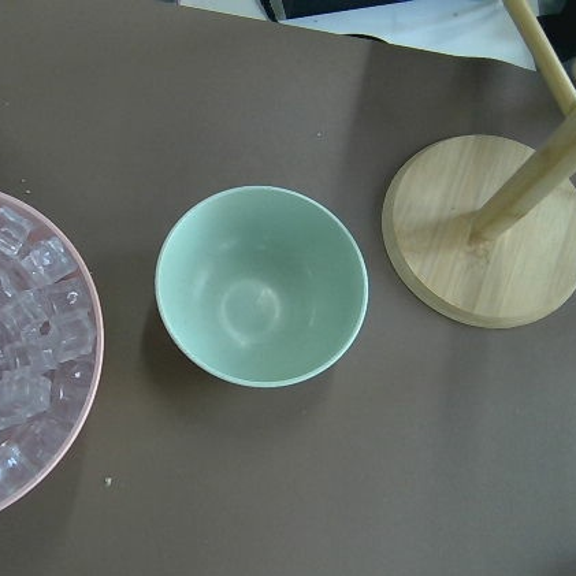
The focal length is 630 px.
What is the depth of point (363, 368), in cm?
44.3
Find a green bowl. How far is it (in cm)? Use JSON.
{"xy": [262, 274], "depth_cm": 44.4}
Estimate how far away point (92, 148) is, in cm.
48.8
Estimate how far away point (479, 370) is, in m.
0.443
